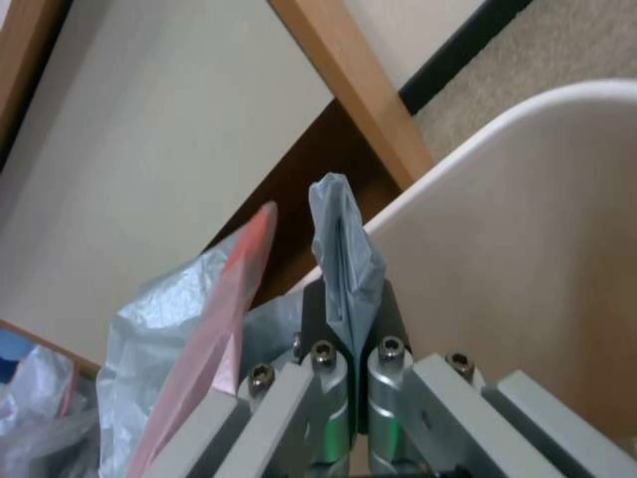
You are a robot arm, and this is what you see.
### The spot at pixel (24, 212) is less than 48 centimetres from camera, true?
Yes.

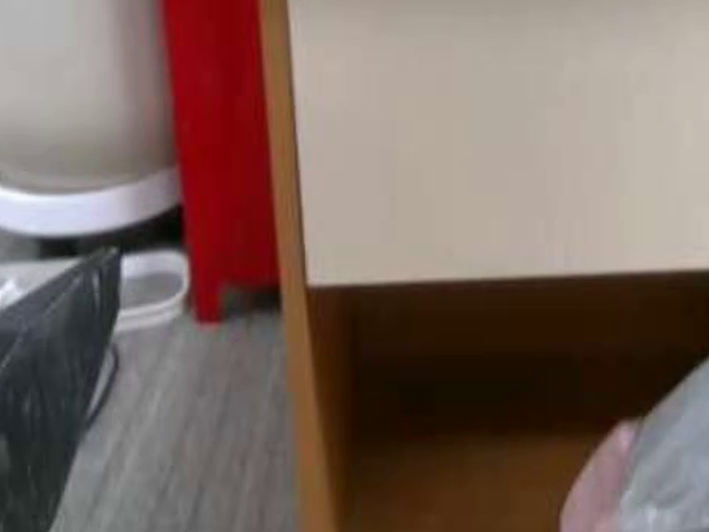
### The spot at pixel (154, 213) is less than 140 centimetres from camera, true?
Yes.

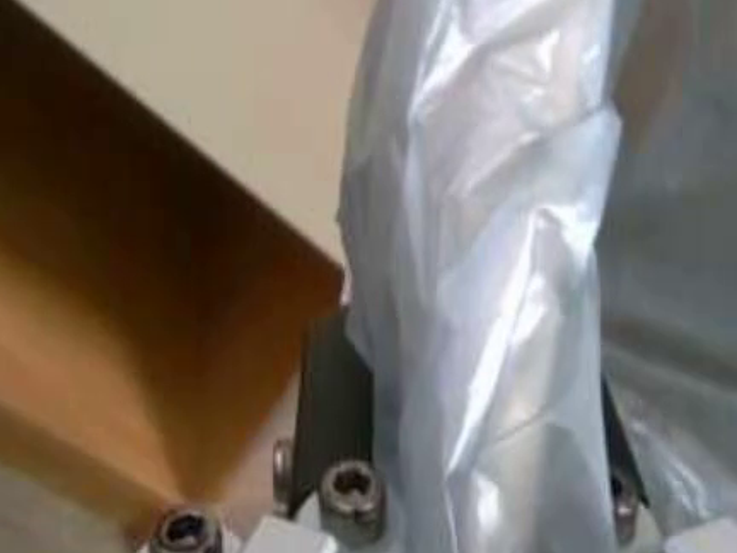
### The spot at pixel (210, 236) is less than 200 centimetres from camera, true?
Yes.

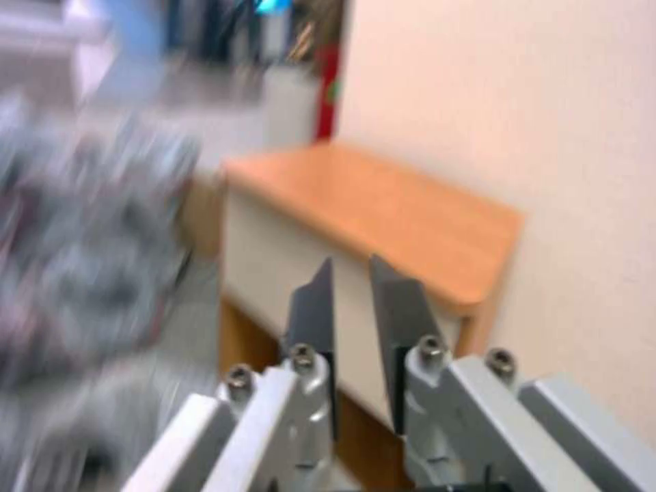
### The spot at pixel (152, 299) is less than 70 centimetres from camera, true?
Yes.

